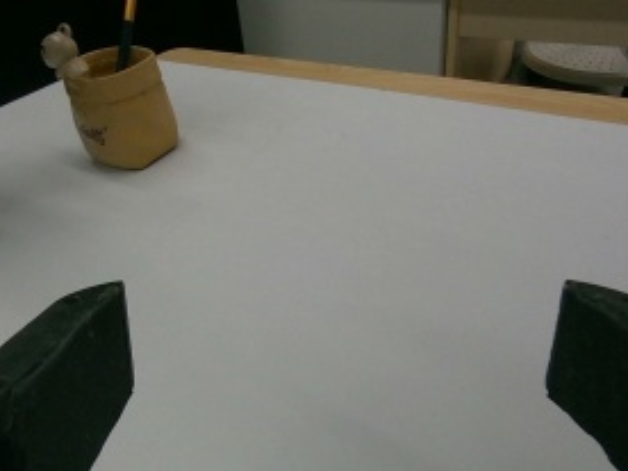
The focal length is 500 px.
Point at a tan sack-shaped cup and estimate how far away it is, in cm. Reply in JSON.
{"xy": [124, 112], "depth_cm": 36.9}
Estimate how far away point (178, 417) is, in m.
0.216
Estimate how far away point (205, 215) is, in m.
0.336
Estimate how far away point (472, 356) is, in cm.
22.0
